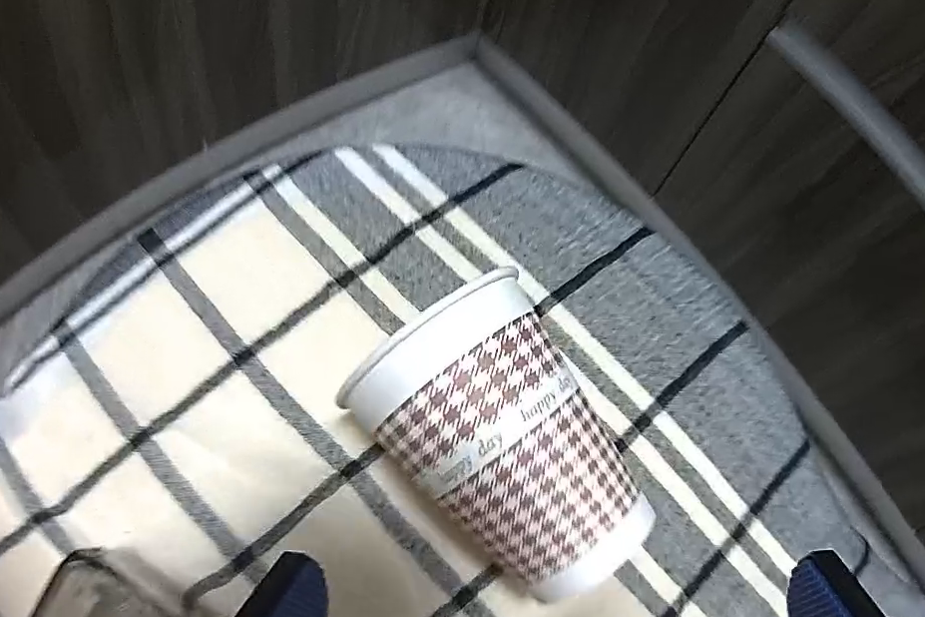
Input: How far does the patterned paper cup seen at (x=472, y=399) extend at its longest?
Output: Around 9.5 centimeters.
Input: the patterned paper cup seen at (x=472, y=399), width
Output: Around 5.6 centimeters.
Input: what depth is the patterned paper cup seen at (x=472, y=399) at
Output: Around 17.1 centimeters.
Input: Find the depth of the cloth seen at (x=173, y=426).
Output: Around 20.0 centimeters.
